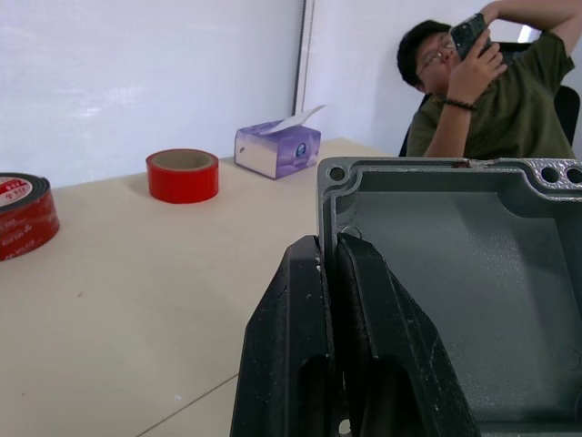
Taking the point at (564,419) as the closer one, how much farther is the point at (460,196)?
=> ~2.3 centimeters
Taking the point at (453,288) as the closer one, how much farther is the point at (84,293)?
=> ~21.8 centimeters
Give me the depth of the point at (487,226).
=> ~11.1 centimeters
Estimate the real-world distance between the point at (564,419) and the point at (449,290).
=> ~4.1 centimeters
